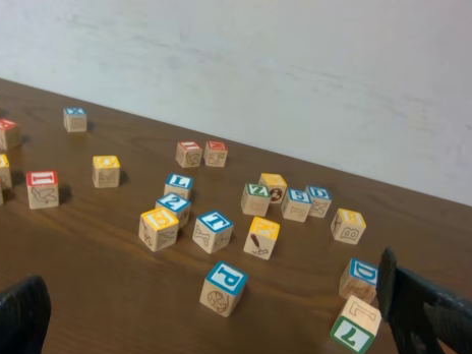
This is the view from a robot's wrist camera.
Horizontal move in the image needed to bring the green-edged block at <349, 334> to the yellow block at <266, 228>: left.
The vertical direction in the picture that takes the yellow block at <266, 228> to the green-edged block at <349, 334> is down.
